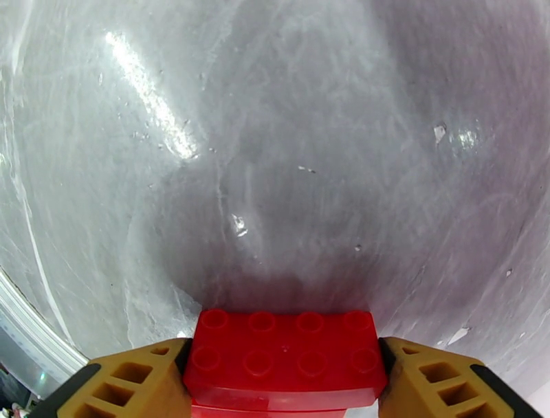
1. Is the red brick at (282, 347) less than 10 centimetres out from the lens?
yes
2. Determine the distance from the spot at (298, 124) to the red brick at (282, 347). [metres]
0.064 metres
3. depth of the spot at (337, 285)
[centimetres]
9.2 centimetres
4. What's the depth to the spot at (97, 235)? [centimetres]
8.4 centimetres
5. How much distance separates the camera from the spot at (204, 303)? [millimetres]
98 millimetres
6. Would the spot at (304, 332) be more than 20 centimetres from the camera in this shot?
no
